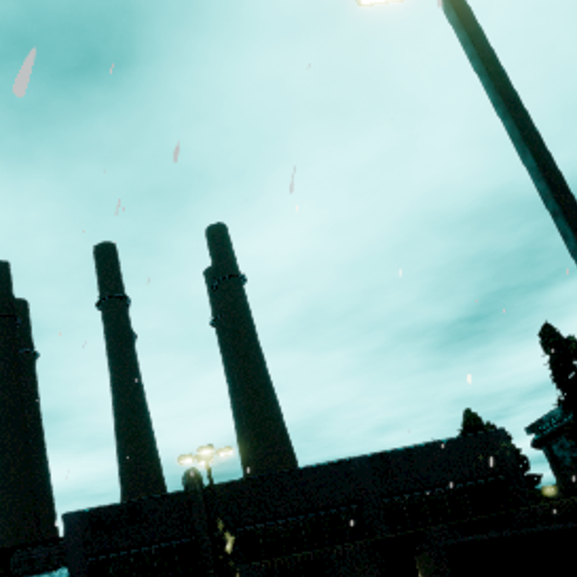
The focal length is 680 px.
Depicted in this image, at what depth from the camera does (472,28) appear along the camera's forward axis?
7.54 metres

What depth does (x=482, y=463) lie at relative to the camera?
3947cm

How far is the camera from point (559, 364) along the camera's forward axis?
3740 centimetres

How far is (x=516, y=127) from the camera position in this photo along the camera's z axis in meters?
6.96

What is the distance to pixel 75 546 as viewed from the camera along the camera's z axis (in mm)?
33846

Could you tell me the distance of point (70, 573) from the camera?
3322 cm

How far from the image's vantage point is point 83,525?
34596 millimetres

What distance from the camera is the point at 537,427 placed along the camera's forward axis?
7213cm
